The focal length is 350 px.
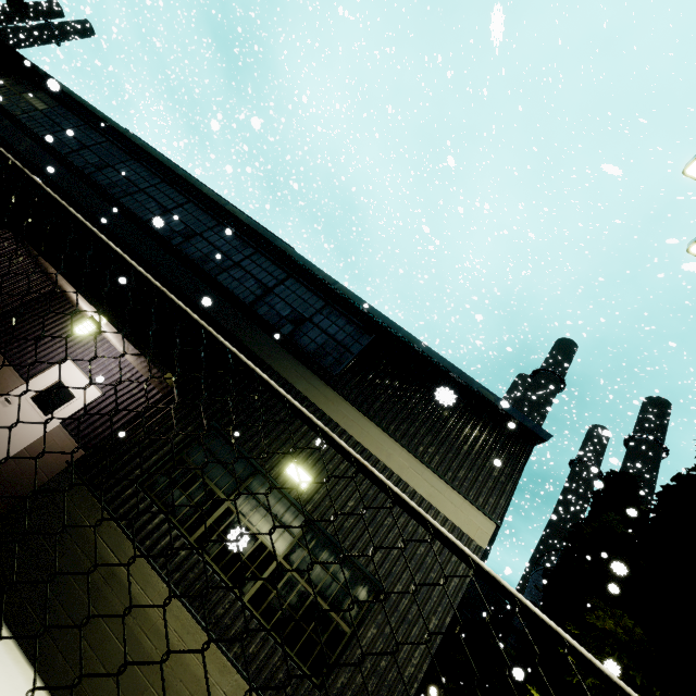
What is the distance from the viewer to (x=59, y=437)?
7.65 m

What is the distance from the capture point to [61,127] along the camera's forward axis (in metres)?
10.8

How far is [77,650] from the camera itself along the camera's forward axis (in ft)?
14.6

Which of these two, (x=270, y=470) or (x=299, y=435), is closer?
(x=270, y=470)

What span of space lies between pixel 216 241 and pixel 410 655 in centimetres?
927

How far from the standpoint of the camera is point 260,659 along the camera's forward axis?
4.67m

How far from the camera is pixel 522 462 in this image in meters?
6.77

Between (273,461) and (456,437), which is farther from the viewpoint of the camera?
(456,437)

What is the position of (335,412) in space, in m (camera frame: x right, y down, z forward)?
(-0.24, 1.26, 6.77)

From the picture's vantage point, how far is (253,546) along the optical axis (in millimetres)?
5488

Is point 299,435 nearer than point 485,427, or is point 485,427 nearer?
point 299,435

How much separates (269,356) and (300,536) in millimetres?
3418

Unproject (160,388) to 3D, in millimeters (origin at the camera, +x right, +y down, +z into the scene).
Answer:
(-4249, 924, 7883)

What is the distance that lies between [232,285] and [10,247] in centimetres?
541

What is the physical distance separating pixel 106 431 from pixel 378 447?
20.3 feet

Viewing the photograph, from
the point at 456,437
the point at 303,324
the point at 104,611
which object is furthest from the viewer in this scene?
the point at 303,324

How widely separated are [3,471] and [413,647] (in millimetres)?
8483

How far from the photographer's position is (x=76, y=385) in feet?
27.5

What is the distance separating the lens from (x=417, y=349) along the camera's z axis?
25.8 ft

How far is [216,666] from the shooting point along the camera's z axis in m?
4.57

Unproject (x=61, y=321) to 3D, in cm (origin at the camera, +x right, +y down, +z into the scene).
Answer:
(-757, -70, 920)

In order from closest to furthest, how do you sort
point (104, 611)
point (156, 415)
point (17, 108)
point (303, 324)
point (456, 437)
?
point (104, 611), point (156, 415), point (456, 437), point (303, 324), point (17, 108)

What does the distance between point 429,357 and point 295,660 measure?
565 cm
